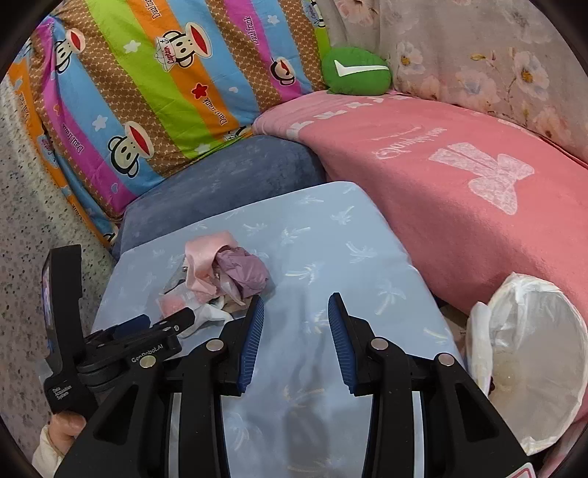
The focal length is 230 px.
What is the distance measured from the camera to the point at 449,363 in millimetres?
64

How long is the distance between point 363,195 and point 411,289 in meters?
0.229

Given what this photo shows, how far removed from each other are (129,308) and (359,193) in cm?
52.9

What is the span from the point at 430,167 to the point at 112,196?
3.502 ft

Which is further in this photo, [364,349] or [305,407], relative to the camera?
[305,407]

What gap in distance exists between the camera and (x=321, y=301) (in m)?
0.291

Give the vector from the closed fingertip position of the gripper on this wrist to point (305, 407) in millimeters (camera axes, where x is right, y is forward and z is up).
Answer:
(9, 71, -134)

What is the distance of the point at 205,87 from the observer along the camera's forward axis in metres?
0.687

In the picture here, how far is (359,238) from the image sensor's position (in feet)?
1.152

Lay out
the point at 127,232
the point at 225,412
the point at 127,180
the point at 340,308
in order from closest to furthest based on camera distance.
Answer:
the point at 340,308
the point at 225,412
the point at 127,232
the point at 127,180

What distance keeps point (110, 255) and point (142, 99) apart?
2.132 ft

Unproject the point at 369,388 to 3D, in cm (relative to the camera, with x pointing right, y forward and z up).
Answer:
(2.7, 6.8, -5.1)

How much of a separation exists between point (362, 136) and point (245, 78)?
0.619m

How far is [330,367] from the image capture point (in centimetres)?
22.7

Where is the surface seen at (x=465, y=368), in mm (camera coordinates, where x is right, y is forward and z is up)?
(193, 177, -138)

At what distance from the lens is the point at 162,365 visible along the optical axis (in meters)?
0.069

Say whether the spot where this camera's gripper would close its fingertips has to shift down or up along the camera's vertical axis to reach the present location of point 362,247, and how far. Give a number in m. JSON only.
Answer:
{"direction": "up", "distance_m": 0.037}

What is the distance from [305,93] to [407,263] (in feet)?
3.377

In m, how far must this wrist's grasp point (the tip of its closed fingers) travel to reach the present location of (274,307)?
0.180

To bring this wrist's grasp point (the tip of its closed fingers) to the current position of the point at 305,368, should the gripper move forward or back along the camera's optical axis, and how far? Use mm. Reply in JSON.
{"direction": "forward", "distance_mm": 103}

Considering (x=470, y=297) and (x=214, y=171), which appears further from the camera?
(x=214, y=171)

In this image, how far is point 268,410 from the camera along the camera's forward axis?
20.4cm

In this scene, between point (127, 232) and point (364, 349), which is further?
point (127, 232)

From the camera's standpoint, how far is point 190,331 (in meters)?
0.294

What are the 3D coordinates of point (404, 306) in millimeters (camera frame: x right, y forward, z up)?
(135, 253, -74)

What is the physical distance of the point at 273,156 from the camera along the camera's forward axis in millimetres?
692

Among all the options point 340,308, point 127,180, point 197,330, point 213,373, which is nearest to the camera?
point 213,373
